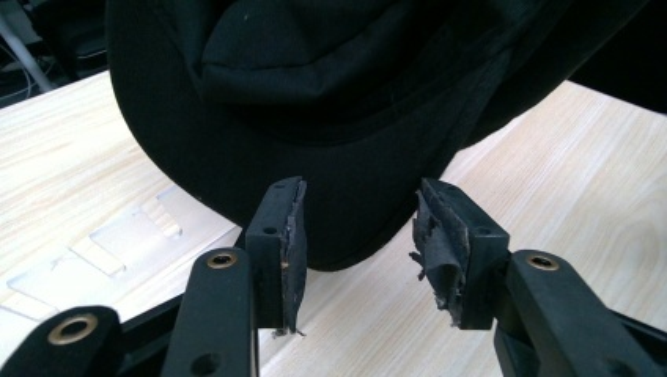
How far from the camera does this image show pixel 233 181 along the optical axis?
0.185m

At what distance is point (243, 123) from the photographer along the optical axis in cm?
18.4

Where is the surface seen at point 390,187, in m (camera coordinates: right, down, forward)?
(0.025, 0.000, 0.148)

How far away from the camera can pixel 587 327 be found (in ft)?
0.173

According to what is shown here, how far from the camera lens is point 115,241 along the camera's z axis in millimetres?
195

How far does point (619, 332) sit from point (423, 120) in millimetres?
103

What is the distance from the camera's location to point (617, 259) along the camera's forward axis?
251 mm

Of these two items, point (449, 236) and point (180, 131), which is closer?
point (449, 236)

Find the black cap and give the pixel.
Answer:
(315, 101)

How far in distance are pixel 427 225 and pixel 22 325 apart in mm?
221

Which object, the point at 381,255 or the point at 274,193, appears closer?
the point at 274,193

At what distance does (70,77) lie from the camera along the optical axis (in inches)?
40.05

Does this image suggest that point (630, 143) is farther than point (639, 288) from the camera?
Yes

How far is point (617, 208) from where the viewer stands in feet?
0.929

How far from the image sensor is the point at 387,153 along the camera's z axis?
151 millimetres

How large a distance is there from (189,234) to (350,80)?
15.7 cm

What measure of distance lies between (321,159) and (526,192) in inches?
8.43

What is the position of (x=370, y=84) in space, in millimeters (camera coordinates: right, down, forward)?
(16, -47, 152)
